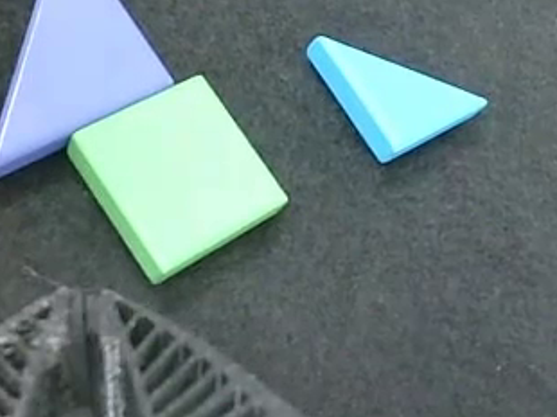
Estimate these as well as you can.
At what distance from the camera does the blue triangle near 396,99 appear? Write numbers in words.
Two hundred five millimetres
Which object has the greater depth, the purple triangle near 74,58 or the point at 216,396?
The purple triangle near 74,58
Which object, the green square near 178,173 or the point at 387,155, has more distance to the camera?
The point at 387,155
